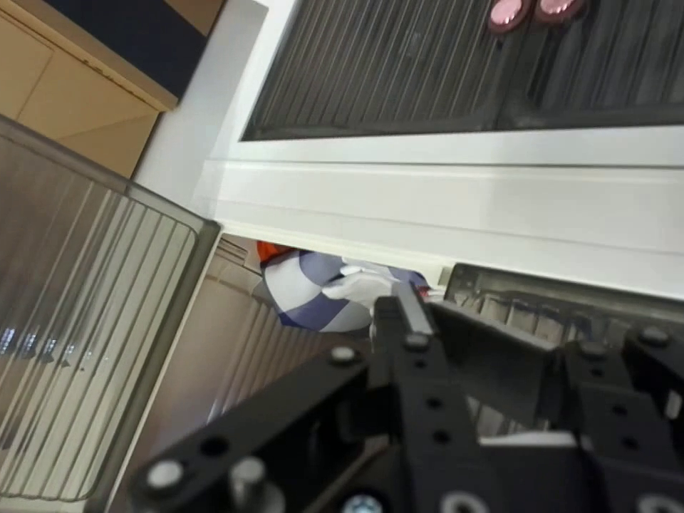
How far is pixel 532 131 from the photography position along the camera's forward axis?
21.8cm

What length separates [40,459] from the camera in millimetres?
304

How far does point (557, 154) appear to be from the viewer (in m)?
0.21

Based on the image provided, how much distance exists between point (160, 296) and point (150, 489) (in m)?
0.27

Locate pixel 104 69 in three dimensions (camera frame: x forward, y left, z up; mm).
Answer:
(1002, 463, 365)

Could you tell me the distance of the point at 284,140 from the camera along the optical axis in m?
0.33

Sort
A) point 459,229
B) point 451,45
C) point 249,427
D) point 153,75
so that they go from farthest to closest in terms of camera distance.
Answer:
1. point 153,75
2. point 451,45
3. point 459,229
4. point 249,427

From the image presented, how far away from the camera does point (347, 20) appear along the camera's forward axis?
12.80 inches

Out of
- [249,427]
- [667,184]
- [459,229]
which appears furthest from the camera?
[459,229]

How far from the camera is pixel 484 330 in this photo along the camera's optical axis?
13.2cm

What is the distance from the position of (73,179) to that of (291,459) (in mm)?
261

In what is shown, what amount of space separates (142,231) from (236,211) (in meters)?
0.06

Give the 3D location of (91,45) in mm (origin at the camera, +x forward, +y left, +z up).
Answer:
(973, 475, 401)

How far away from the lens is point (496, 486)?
3.02 inches

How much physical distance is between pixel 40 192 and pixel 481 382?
0.27 meters

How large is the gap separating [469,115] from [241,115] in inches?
7.37

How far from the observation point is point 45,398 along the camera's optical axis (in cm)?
30.2

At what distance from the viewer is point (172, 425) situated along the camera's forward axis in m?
0.40

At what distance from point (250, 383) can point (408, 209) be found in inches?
10.21

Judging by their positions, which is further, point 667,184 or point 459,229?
point 459,229

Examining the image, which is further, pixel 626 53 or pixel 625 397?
pixel 626 53

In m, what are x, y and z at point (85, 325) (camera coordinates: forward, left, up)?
(0.312, 0.157, -0.042)
